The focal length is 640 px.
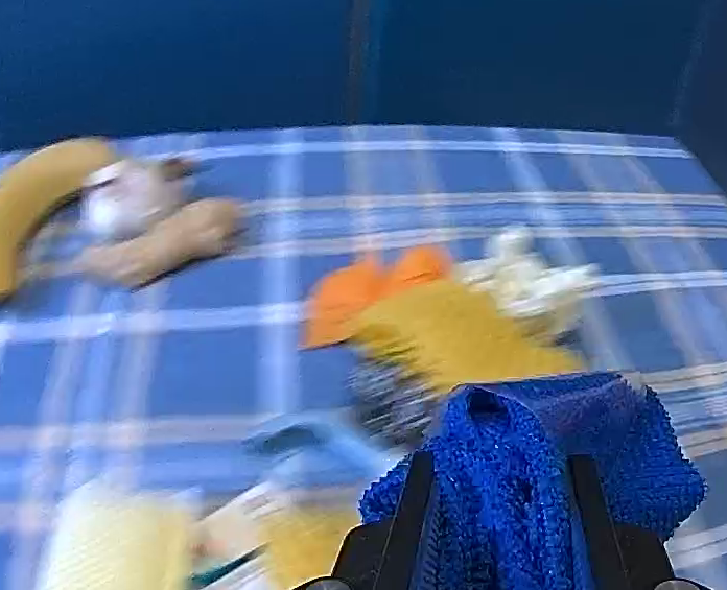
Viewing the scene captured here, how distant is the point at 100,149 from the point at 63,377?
0.165 meters

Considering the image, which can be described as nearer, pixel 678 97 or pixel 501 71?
pixel 501 71

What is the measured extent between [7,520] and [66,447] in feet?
0.139

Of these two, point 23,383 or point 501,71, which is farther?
point 501,71

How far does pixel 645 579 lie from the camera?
75 mm

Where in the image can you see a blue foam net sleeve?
[534,478]

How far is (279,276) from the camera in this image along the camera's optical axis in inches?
13.01

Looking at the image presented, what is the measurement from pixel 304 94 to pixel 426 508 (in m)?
0.583

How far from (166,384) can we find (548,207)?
244mm

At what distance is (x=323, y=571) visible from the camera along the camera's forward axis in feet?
0.574

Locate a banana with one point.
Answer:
[22, 217]

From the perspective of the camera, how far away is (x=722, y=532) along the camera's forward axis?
0.217 metres

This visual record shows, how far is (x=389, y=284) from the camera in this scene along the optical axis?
11.41 inches

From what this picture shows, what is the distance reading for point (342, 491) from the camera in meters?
0.239

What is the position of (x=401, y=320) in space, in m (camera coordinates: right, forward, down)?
(0.014, 0.230, 0.009)

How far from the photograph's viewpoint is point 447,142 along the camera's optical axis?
1.425 ft

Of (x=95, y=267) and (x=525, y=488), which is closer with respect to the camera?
(x=525, y=488)

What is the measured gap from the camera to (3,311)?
310mm

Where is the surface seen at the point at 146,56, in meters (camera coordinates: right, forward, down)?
(-0.207, 0.542, -0.213)
